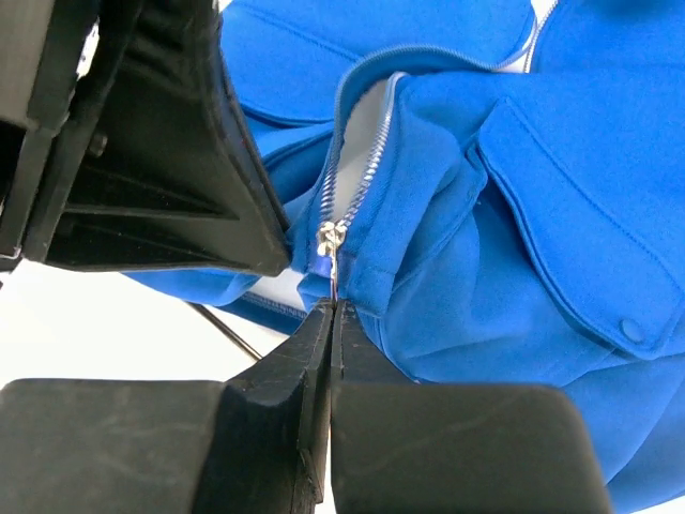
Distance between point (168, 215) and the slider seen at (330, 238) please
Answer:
5.4 centimetres.
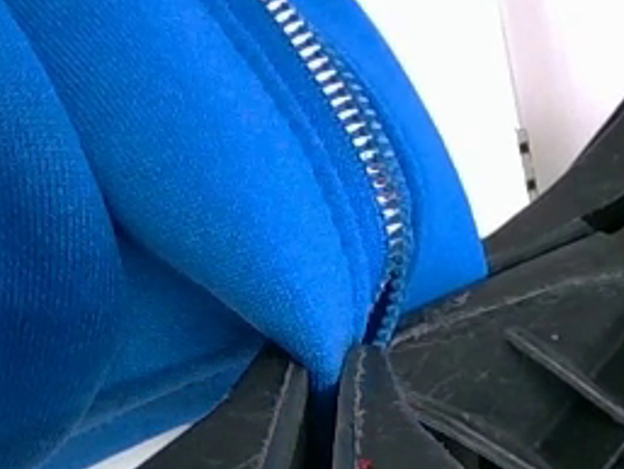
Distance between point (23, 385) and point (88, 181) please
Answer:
3.1 centimetres.
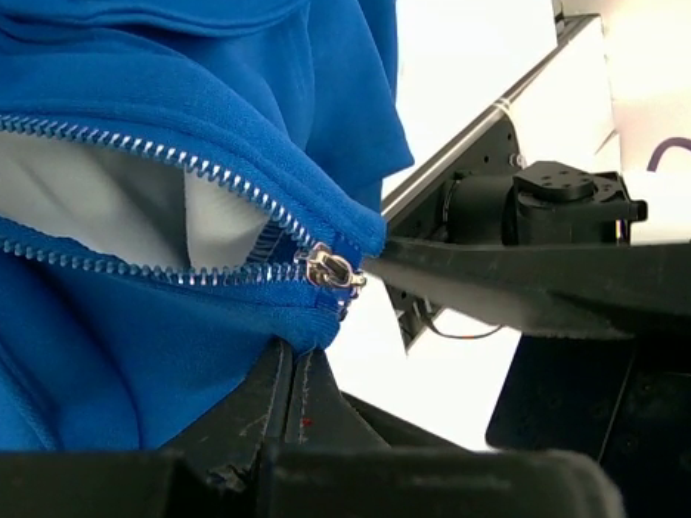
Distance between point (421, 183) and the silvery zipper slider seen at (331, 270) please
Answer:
33.2 centimetres.
